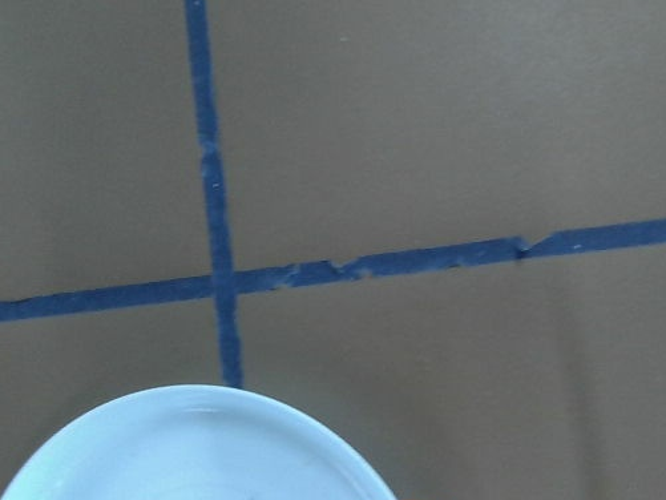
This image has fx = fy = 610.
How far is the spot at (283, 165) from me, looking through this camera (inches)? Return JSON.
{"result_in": 10.8}

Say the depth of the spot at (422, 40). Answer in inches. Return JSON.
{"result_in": 10.7}

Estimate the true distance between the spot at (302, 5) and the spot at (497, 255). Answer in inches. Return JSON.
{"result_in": 5.6}

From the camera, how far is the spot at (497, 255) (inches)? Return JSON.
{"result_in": 10.0}

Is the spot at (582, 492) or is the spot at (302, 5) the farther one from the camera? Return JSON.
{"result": "spot at (302, 5)"}

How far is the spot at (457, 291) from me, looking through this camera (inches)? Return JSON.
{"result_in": 10.0}

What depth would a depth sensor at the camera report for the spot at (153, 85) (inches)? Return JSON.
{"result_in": 11.4}

